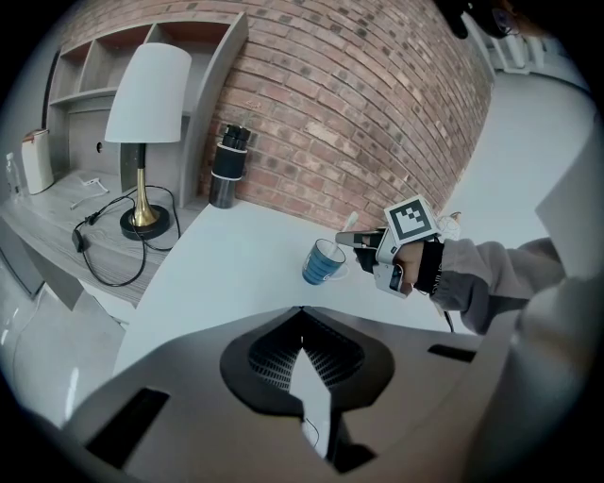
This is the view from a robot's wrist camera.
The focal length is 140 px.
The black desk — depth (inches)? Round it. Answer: Not visible.
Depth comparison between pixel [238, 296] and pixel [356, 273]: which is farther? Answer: Pixel [356, 273].
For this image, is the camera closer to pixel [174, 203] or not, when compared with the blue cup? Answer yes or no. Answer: No.
